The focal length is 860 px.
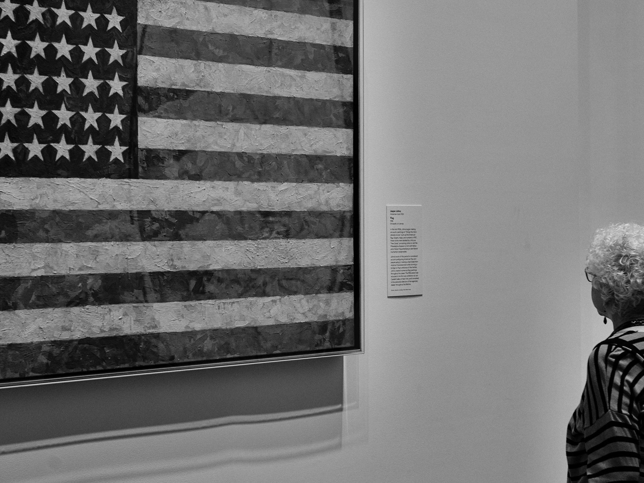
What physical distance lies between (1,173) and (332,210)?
37.5 inches

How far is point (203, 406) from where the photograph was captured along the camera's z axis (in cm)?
240

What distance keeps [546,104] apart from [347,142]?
92 centimetres

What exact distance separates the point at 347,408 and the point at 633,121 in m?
1.65

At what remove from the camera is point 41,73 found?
6.97ft

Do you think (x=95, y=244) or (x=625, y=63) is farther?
(x=625, y=63)

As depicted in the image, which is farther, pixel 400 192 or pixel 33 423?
pixel 400 192

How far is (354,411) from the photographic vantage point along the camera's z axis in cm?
267

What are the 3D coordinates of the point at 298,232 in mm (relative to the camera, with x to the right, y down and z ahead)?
(-68, -27, 2498)

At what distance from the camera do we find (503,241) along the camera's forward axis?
3004mm

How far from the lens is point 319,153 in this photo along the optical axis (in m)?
2.54

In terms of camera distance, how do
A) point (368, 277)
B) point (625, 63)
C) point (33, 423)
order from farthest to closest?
point (625, 63), point (368, 277), point (33, 423)

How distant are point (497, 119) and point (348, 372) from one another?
1.03 m

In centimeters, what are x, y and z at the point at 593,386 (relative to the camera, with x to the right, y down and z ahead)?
(66, 35, 211)

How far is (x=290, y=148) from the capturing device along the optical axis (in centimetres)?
249

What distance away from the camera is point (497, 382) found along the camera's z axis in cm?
299

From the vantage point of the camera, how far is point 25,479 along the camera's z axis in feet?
7.07

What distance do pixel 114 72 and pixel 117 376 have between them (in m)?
0.79

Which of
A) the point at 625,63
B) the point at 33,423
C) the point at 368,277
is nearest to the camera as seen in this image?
the point at 33,423

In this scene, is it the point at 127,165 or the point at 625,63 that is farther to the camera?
the point at 625,63

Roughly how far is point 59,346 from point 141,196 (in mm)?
443

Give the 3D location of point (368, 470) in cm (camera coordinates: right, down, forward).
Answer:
(15, 72, 270)

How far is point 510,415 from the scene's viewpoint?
3.02 meters
